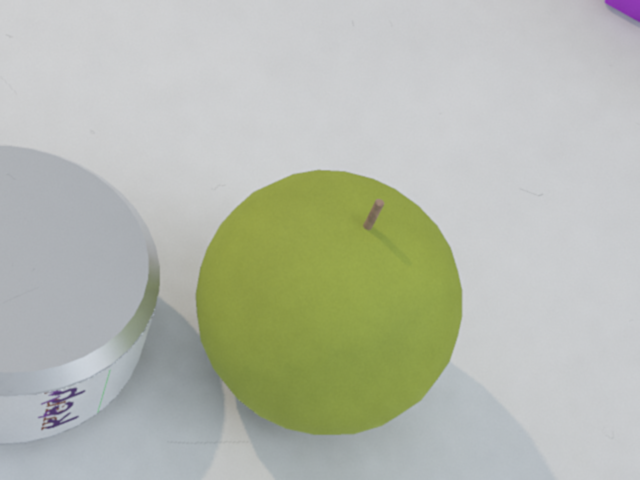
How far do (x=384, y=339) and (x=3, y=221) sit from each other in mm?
111

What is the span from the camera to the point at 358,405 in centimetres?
31.7

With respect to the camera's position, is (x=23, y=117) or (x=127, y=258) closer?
(x=127, y=258)

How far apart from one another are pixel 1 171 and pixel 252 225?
0.252 feet

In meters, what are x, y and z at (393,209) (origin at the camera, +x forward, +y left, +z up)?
(0.326, -0.020, 0.008)

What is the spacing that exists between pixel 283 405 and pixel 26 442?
0.07 metres

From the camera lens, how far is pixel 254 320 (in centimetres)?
31.1

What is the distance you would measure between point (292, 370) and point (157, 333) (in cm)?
6.8

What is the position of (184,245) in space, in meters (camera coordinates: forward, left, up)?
(0.387, 0.044, -0.002)

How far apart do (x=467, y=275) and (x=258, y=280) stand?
12.4 centimetres

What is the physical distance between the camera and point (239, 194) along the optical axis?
40.7 cm

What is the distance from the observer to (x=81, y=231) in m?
0.33

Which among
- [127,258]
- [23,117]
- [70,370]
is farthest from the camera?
[23,117]

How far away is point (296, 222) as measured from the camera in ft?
1.04

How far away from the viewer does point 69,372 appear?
0.31m

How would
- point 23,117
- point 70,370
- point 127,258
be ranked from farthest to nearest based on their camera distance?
point 23,117, point 127,258, point 70,370

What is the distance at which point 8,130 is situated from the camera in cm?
39.5

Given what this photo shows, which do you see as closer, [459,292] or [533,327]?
[459,292]

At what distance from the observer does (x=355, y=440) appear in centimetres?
36.0

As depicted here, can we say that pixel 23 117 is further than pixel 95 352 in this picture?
Yes

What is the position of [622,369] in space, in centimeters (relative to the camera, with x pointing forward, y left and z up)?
(40.9, -10.4, -4.5)

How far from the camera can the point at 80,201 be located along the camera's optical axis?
34.1cm
